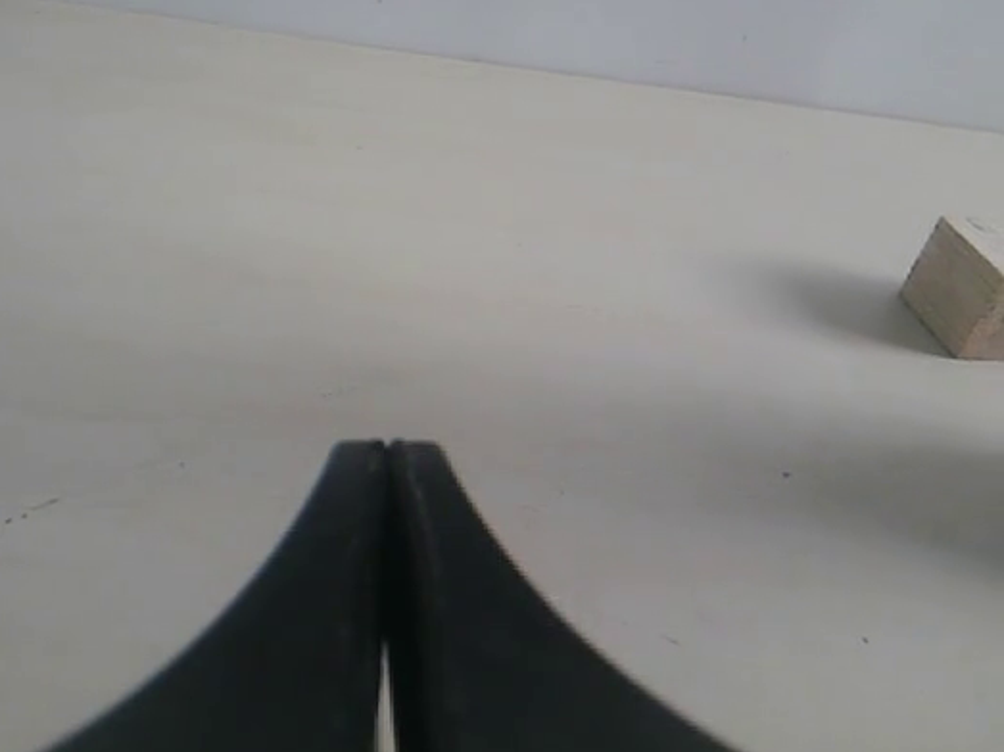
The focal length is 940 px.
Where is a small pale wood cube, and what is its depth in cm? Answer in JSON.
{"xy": [955, 284], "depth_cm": 45.5}
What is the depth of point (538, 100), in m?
0.63
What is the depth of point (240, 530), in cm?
32.4
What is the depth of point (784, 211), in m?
0.55
